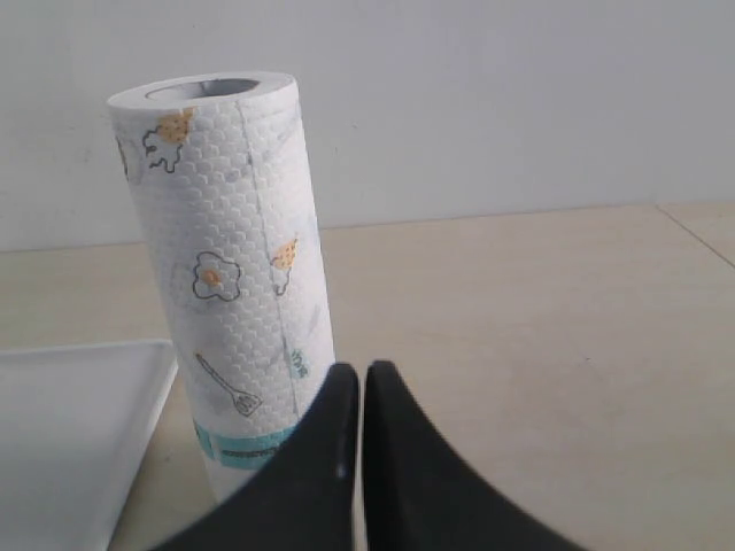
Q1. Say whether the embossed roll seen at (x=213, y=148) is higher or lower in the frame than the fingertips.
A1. higher

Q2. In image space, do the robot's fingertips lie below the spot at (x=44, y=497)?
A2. no

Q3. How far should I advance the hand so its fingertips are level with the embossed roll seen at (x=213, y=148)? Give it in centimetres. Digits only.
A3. 12.1

